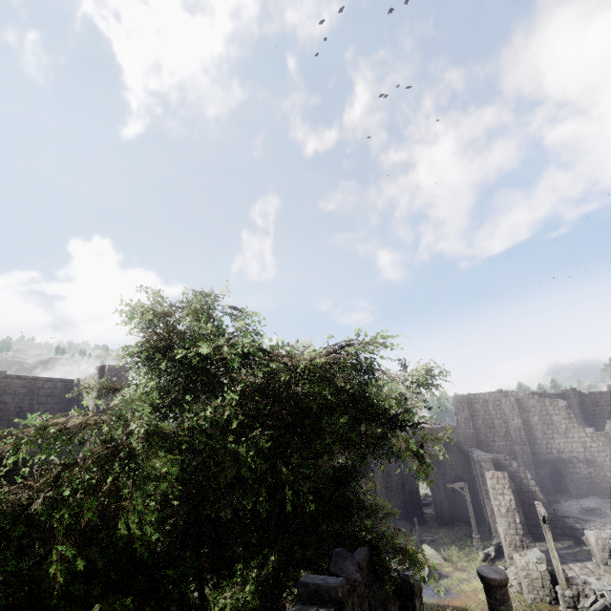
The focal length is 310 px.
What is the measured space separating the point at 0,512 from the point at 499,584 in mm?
10375

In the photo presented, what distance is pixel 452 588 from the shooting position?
711 inches

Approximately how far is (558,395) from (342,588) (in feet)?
165

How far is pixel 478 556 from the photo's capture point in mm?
23016

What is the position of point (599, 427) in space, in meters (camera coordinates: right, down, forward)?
(37.48, 15.54, 39.00)

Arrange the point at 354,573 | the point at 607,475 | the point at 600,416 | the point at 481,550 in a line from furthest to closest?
the point at 600,416 > the point at 607,475 > the point at 481,550 > the point at 354,573

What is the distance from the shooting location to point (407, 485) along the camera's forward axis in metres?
35.7

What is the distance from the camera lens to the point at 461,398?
37250 mm

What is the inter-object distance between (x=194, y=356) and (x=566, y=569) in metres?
27.1

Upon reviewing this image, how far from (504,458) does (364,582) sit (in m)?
26.9

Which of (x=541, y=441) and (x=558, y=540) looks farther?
(x=541, y=441)

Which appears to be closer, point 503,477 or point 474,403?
point 503,477

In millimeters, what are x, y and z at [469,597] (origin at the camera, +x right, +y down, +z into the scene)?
(9128, 16260, 17031)

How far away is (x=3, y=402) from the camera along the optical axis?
18000 mm

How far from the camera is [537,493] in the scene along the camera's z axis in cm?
2484

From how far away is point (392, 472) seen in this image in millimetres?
35531

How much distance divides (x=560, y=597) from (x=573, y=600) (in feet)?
1.52

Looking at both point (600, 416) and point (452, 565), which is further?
point (600, 416)

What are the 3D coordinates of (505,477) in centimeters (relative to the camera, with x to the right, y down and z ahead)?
(1412, 1216, 2156)

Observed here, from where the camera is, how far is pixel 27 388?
19.0 m

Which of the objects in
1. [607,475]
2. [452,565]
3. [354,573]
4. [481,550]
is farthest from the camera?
[607,475]

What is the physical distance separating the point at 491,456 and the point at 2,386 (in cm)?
3610

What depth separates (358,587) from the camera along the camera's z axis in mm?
5836
